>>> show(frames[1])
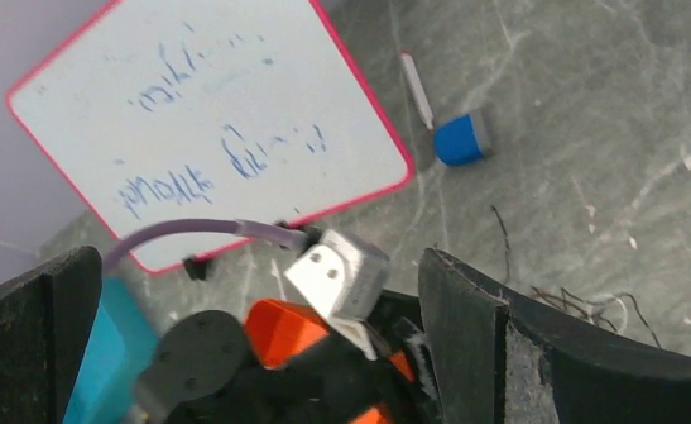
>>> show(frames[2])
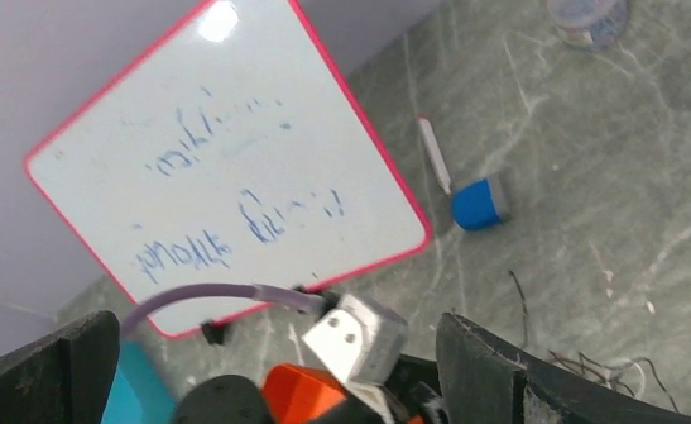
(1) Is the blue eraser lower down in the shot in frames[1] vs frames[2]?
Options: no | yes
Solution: no
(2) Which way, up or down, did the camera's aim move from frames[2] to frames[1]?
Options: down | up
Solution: down
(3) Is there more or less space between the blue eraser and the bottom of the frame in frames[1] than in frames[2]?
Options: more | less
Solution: more
